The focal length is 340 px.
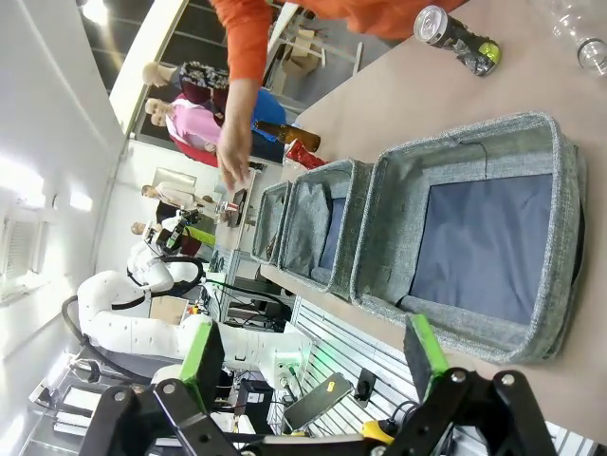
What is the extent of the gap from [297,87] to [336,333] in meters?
4.361

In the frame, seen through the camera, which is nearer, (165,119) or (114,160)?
(165,119)

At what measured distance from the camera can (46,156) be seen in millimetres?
2592

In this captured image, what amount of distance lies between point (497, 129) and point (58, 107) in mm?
3585

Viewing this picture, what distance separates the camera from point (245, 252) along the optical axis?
247.9cm

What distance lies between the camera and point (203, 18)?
525.6 centimetres

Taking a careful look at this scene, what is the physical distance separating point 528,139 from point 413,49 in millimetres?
418

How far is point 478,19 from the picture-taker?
1.421 feet

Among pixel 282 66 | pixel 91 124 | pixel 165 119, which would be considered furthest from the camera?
pixel 282 66

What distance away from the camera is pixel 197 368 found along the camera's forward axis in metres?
0.105

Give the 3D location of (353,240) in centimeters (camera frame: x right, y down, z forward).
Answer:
(7.4, 0.9, 51.7)

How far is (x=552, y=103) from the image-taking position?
0.304 m

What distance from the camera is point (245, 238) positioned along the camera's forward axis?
2417 millimetres

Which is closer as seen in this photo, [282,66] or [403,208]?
[403,208]

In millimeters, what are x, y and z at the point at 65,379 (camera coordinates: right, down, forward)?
(-3178, 1924, 3518)

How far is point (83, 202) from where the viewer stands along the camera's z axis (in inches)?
157.95

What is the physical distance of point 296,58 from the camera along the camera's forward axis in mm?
4186

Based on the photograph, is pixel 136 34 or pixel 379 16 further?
pixel 136 34

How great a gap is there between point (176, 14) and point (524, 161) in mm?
6442

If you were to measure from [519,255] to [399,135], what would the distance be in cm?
34.9

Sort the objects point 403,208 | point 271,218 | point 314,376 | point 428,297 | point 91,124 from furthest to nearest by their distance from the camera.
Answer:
point 91,124 > point 271,218 > point 314,376 > point 403,208 > point 428,297

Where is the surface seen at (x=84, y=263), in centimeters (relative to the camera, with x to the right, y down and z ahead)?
(-331.2, 43.0, 445.6)

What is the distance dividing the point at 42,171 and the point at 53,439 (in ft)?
8.611
